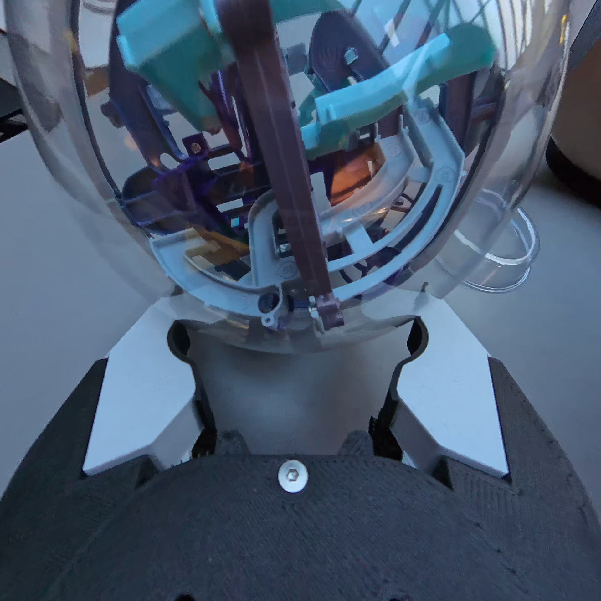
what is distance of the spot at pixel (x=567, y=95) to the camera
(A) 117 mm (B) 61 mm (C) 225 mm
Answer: C
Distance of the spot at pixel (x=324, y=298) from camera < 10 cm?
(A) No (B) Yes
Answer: B
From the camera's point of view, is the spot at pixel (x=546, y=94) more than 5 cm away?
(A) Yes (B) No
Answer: A
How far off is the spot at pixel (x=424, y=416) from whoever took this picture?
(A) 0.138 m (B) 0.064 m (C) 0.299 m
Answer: B
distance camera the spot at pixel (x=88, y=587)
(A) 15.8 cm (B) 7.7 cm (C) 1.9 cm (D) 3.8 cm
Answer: D
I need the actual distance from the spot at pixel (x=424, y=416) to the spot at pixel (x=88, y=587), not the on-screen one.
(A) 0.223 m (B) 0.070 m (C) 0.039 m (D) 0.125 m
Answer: B
